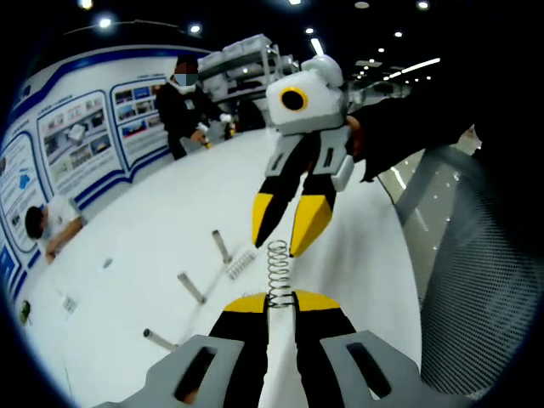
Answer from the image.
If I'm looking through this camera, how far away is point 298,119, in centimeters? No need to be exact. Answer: 16 cm
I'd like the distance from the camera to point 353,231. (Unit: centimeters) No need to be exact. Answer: 28 cm
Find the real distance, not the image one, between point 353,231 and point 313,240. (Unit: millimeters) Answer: 181 mm
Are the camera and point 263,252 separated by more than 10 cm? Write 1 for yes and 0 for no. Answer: 1
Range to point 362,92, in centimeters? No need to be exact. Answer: 449 cm
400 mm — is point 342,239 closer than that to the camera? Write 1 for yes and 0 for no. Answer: 1
